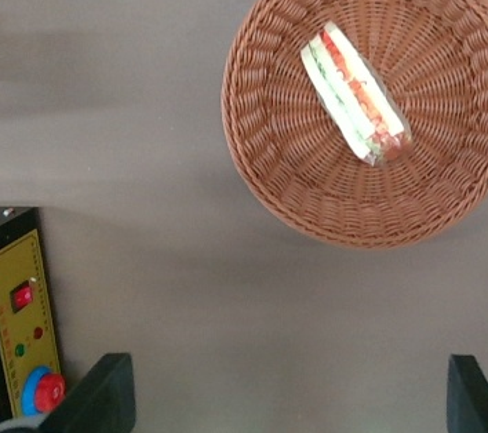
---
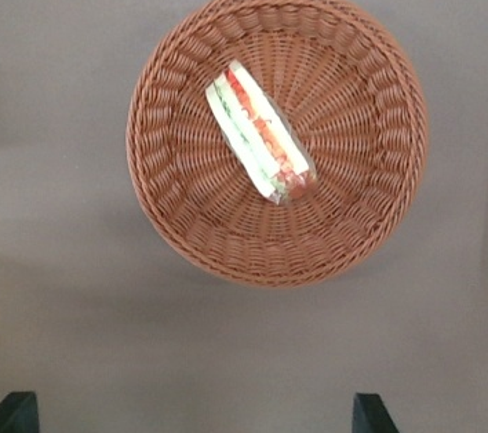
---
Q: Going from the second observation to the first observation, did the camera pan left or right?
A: left
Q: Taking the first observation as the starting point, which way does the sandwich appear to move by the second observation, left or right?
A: left
